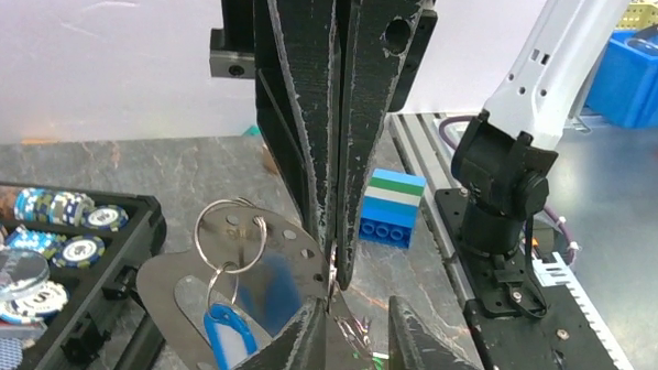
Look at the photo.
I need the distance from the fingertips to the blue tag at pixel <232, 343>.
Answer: 4.7 centimetres
